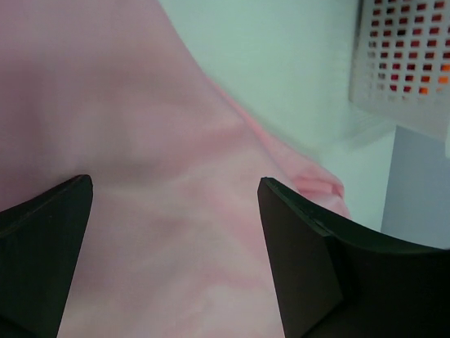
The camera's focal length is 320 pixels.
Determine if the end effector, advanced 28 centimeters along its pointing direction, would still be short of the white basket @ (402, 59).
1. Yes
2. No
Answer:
2.
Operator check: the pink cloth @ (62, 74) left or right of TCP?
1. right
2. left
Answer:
2.
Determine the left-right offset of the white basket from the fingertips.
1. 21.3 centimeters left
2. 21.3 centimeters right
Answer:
2.
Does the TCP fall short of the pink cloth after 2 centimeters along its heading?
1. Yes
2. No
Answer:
1.
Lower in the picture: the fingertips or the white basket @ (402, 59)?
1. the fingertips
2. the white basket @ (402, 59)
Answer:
1.
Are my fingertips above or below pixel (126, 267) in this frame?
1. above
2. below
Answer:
1.
